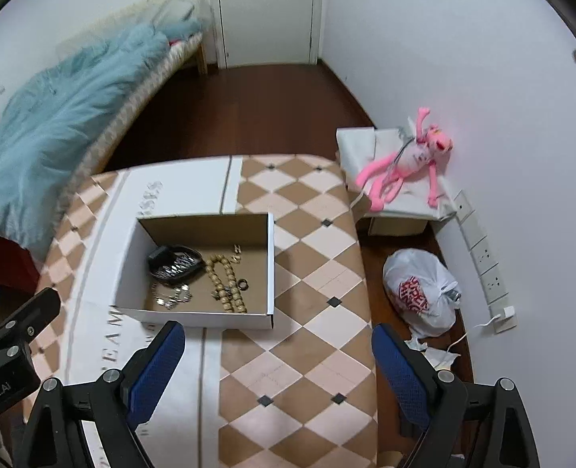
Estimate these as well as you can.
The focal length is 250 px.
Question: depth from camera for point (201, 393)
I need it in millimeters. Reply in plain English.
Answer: Relative to the camera, point (201, 393) sits at a depth of 226 mm.

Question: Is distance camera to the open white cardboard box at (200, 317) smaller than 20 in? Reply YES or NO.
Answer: YES

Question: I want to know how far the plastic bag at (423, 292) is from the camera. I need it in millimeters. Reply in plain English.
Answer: In camera coordinates, the plastic bag at (423, 292) has a depth of 573 mm.

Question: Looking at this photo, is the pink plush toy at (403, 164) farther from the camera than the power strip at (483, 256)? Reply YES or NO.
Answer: YES

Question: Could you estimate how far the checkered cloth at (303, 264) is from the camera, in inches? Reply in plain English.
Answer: The checkered cloth at (303, 264) lies at roughly 12.8 in from the camera.

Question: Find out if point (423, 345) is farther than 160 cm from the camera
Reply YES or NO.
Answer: NO

